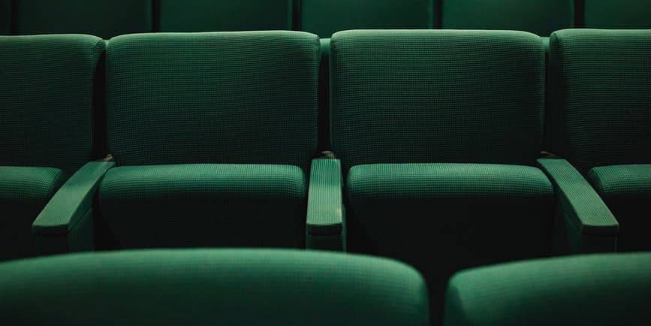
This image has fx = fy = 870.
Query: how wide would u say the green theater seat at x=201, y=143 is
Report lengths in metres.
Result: The green theater seat at x=201, y=143: about 0.60 m.
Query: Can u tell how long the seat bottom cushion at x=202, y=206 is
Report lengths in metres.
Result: Approximately 0.44 m.
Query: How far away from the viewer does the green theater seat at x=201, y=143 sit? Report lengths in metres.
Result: Close to 2.01 m.
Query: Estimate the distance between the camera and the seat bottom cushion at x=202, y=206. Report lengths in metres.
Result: The camera is 1.83 m from the seat bottom cushion at x=202, y=206.
